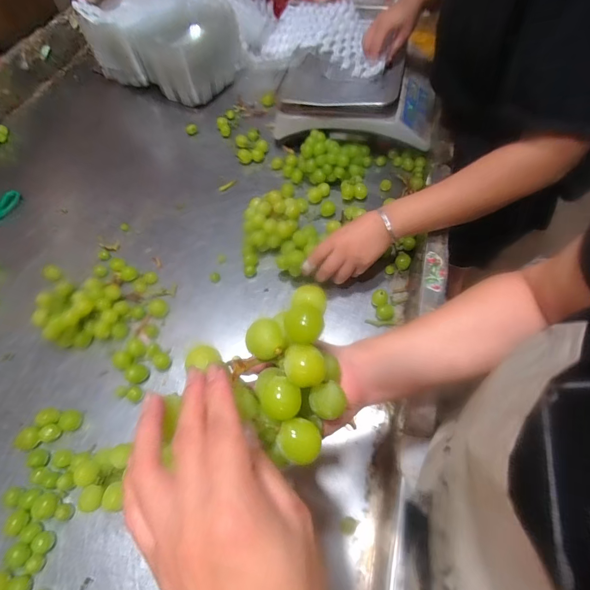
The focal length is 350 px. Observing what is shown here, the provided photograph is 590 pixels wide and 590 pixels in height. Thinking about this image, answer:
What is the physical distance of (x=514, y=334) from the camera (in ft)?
0.995

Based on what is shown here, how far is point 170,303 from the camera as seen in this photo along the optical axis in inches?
22.71

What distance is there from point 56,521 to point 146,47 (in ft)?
3.090

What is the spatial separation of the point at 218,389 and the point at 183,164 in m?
0.687

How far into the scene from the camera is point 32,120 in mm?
866

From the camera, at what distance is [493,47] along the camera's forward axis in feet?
1.650

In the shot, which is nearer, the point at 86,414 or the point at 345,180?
the point at 86,414

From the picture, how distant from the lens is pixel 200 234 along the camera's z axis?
702mm

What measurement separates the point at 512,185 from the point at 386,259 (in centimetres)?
21.8

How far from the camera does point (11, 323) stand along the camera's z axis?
0.575 m

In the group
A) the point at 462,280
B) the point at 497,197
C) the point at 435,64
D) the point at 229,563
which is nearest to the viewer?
the point at 229,563

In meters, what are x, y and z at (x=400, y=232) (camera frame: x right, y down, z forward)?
(0.156, -0.093, 0.516)

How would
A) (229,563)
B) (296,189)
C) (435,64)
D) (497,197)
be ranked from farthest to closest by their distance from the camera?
(296,189)
(435,64)
(497,197)
(229,563)

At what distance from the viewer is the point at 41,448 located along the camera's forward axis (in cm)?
46.6

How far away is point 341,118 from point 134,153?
0.466 metres

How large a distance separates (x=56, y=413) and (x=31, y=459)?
0.206 ft

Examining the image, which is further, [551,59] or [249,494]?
[551,59]

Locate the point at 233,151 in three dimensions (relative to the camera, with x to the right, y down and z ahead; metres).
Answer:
(-0.130, -0.303, 0.739)

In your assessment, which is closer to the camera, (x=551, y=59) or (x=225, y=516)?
(x=225, y=516)

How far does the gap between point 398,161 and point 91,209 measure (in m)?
0.645

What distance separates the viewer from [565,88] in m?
0.390

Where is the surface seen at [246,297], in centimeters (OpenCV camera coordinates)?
(-8.2, 0.4, 58.8)

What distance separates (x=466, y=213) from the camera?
0.487m
